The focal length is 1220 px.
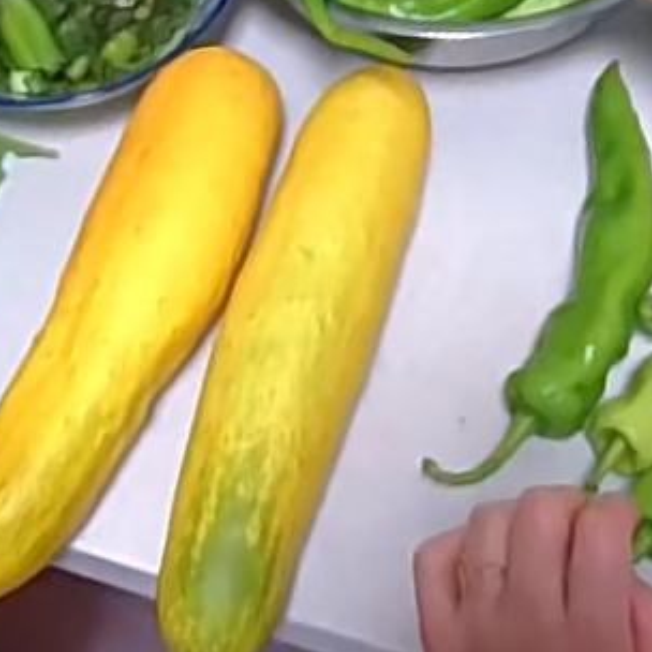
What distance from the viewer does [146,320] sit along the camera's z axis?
0.479m

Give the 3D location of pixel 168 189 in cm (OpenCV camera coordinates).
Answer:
(-6.5, -5.6, 49.8)

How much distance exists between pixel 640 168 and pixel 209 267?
19.6 cm

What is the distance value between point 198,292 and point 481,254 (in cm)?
14.1

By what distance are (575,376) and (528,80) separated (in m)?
0.192

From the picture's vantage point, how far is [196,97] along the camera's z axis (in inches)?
20.66

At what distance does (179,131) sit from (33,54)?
0.384 ft

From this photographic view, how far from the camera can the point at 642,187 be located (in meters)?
0.530

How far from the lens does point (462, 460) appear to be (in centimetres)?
50.8

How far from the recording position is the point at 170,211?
1.620 ft

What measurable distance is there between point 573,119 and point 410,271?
12.0 cm

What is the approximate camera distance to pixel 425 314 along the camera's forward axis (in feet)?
1.781

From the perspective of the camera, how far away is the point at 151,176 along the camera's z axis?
50.1cm

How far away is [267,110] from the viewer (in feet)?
1.776

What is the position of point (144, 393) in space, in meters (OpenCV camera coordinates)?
(-0.071, 0.026, 0.485)

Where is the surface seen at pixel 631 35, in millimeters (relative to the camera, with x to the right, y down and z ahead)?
(157, -149, 609)

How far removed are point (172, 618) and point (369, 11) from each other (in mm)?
283

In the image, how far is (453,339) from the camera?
0.535m
